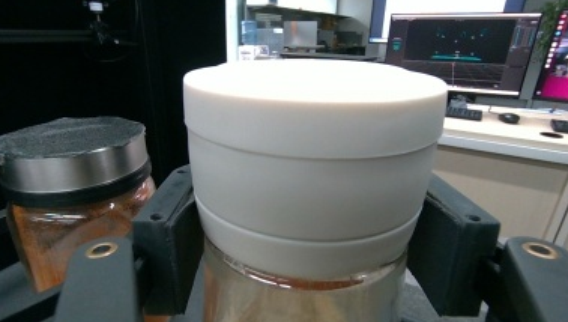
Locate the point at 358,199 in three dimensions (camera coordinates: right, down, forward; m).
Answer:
(0.014, 0.007, 0.064)

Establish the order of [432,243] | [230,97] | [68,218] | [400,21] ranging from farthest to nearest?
[400,21]
[68,218]
[432,243]
[230,97]

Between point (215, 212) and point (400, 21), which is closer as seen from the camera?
point (215, 212)

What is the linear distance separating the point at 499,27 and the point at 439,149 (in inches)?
26.30

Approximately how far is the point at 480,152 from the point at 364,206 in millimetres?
1423

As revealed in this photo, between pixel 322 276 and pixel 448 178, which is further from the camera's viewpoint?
pixel 448 178

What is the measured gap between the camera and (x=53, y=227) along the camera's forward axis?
0.123 metres

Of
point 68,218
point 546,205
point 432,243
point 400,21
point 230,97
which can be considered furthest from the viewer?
point 400,21

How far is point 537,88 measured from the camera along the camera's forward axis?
146.5cm

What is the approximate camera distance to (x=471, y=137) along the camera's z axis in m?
1.285

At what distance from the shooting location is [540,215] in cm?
122.9

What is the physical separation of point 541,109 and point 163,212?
6.529 feet

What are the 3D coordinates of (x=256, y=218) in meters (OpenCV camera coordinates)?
(-0.006, 0.012, 0.067)

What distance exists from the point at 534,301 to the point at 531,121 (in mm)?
1727

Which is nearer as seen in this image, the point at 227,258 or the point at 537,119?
the point at 227,258

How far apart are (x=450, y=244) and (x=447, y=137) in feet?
4.530

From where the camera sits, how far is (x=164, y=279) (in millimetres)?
75

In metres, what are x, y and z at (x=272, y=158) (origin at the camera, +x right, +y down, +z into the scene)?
(-0.002, 0.000, 0.060)

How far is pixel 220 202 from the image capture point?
0.230ft

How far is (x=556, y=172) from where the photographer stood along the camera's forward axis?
46.21 inches

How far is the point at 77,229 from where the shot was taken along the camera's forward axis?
0.124 meters

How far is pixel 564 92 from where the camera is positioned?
1.418m

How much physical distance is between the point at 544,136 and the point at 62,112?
1766mm
